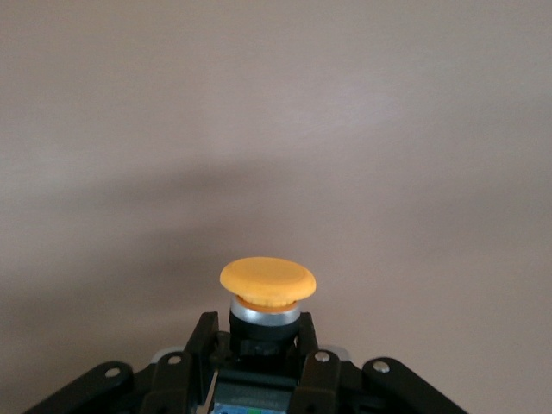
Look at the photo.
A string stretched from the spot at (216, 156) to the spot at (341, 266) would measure 17 centimeters.
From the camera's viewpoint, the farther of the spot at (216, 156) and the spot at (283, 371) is the spot at (216, 156).
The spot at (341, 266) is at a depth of 35 centimeters.
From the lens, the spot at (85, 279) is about 35 centimeters away.
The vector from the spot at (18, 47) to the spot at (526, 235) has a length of 54 centimeters.
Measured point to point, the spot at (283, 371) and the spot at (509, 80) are 35 centimeters apart.
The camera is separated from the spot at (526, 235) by 35 centimeters.
